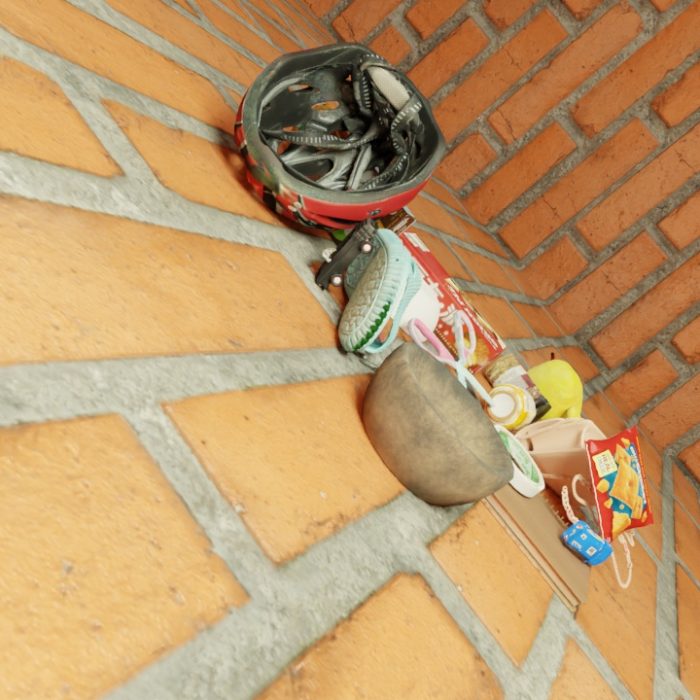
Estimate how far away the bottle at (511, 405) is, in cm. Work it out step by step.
Edges: (486, 409), (535, 409)
Real size across the view ≈ 6.9 cm
Size in pixels = 535 − 486 = 49 px
Focal length ≈ 890 px
Depth = focal length × real size ÷ size in pixels = 890 × 6.9 ÷ 49 = 125.3 cm
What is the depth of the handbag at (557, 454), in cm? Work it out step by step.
Edges: (527, 426), (630, 584)
Real size across the view ≈ 24.5 cm
Size in pixels = √((630 − 527)² + (584 − 426)²) = 189 px
Depth = focal length × real size ÷ size in pixels = 890 × 24.5 ÷ 189 = 115.4 cm
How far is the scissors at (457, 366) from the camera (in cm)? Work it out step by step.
Edges: (409, 321), (494, 407)
Real size across the view ≈ 15.9 cm
Size in pixels = √((494 − 409)² + (407 − 321)²) = 121 px
Depth = focal length × real size ÷ size in pixels = 890 × 15.9 ÷ 121 = 117.0 cm
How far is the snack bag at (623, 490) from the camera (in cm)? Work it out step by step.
Edges: (610, 437), (627, 529)
Real size across the view ≈ 11.7 cm
Size in pixels = √((627 − 610)² + (529 − 437)²) = 94 px
Depth = focal length × real size ÷ size in pixels = 890 × 11.7 ÷ 94 = 110.8 cm
